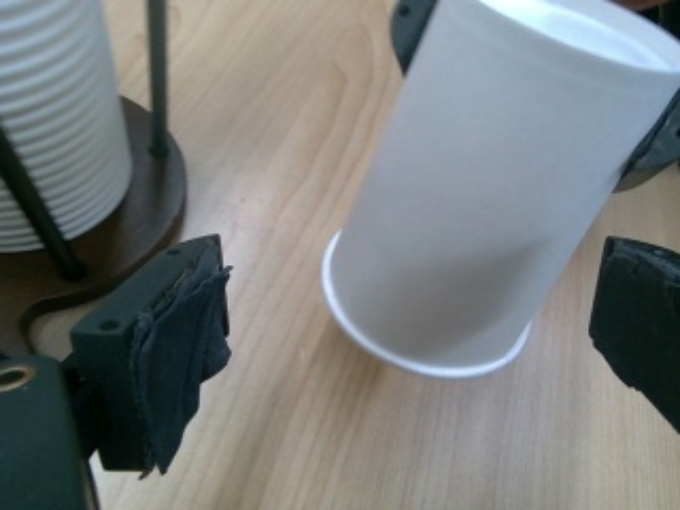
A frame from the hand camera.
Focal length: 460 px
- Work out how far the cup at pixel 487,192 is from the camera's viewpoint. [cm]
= 10.3
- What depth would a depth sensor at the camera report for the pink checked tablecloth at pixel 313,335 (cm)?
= not in frame
